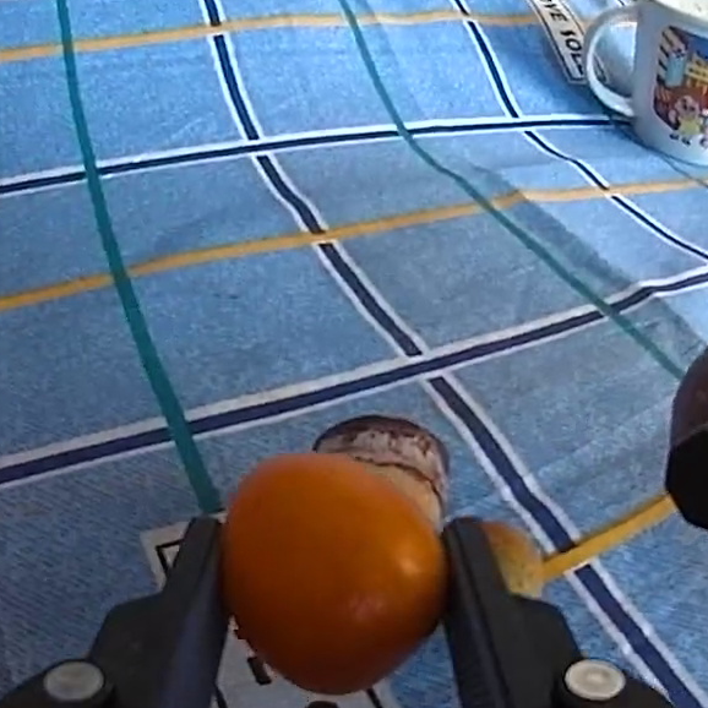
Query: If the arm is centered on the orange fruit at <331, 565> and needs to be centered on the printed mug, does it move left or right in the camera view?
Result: right
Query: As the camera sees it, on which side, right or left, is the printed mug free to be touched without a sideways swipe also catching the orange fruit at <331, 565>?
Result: right
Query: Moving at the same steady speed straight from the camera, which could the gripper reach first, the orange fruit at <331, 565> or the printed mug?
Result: the orange fruit
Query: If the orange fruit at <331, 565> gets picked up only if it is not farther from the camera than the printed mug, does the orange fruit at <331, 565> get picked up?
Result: yes
